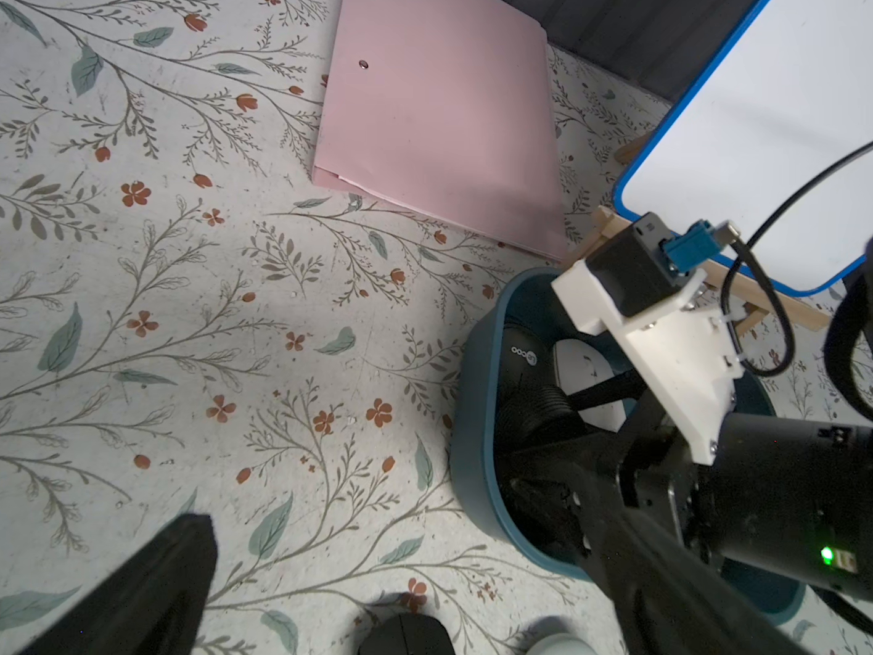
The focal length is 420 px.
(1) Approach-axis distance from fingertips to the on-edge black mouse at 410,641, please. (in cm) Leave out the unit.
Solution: 5.1
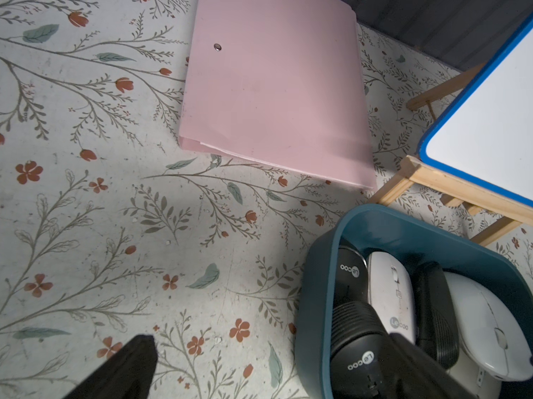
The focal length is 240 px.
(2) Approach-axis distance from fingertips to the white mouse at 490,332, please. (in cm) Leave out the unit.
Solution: 7.6
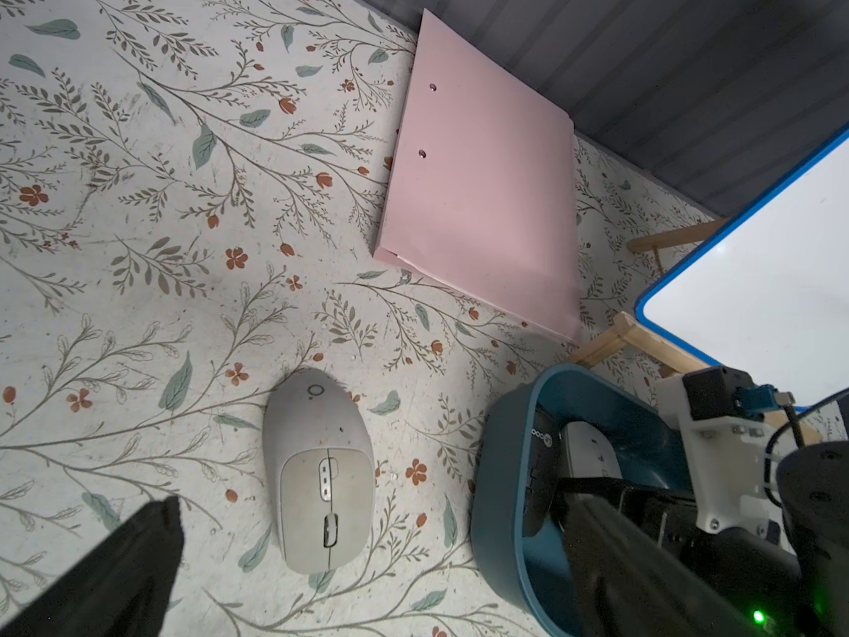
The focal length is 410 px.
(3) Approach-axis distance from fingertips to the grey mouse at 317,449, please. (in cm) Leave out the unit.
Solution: 11.3
